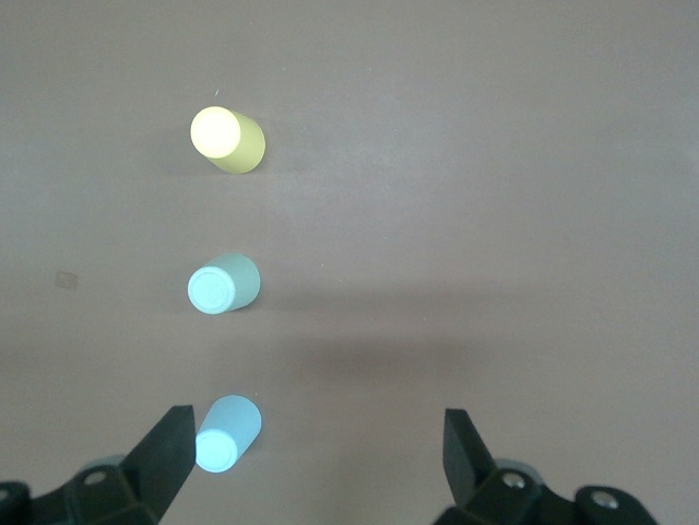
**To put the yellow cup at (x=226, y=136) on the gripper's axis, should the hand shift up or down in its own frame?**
up

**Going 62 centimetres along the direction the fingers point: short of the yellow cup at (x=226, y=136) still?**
no

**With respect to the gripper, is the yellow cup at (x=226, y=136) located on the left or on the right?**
left

